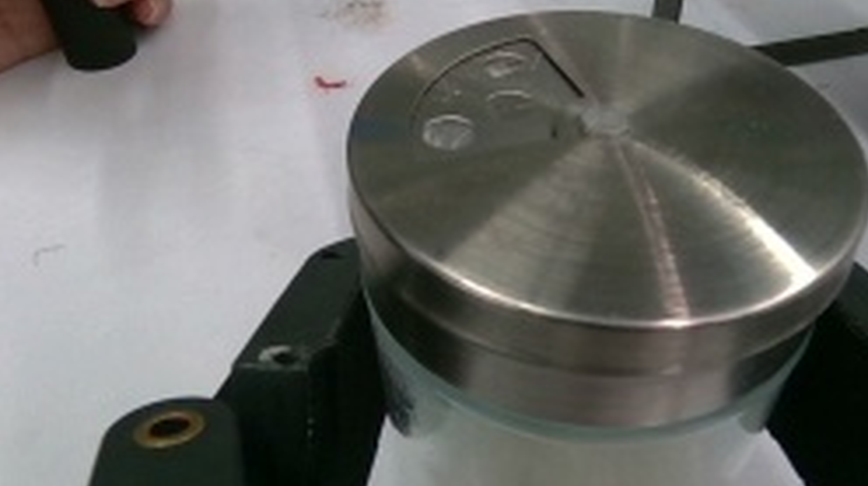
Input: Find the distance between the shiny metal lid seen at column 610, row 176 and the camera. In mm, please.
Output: 56 mm
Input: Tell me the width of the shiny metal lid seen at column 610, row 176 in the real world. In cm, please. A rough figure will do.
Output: 4 cm
